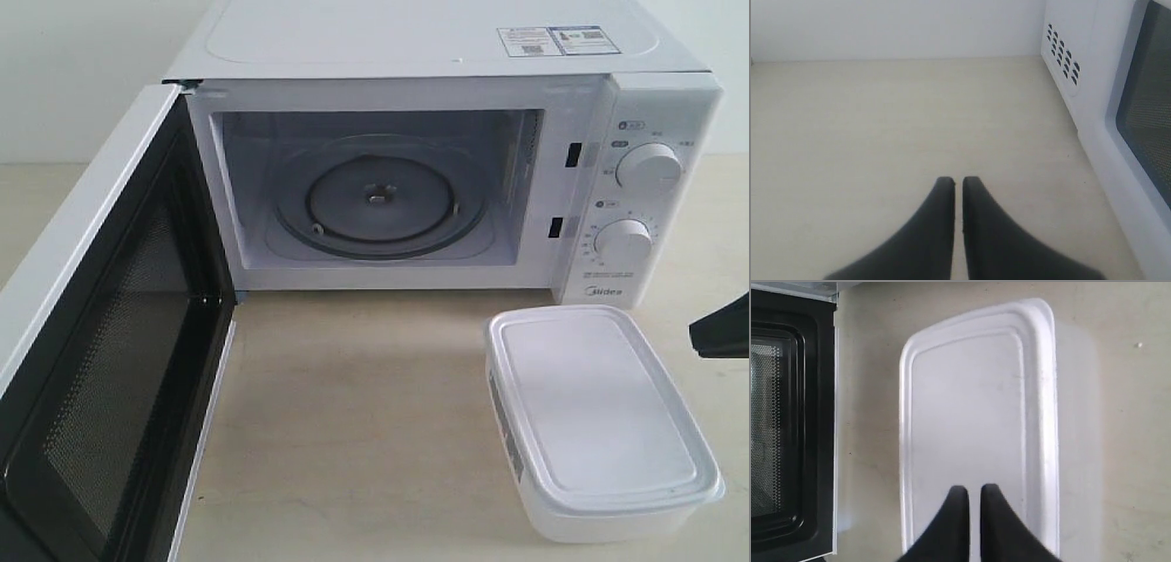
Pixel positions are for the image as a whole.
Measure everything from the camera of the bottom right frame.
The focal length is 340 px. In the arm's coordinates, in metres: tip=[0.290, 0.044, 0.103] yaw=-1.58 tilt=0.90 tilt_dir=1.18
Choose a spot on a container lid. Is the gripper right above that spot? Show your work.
Container lid: pixel (965, 405)
Going straight down, the gripper lands at: (1123, 469)
Gap right in the image ≈ -0.070 m
Gap up in the image ≈ 0.035 m
Image right, in the arm's axes = (cos(yaw), sin(yaw)) = (cos(-1.58), sin(-1.58)) = (-0.009, -1.000)
Image up, in the arm's axes = (-sin(yaw), cos(yaw)) = (1.000, -0.009)
Move = gap right × image right + gap up × image up = -0.070 × (-0.009, -1.000) + 0.035 × (1.000, -0.009) = (0.036, 0.070) m
New position = tip + move = (0.290, 0.044) + (0.036, 0.070) = (0.326, 0.114) m
Length of the move = √(0.036² + 0.070²) = 0.079 m
Lined up (within 0.02 m)? 0.079 ≥ 0.02, so no
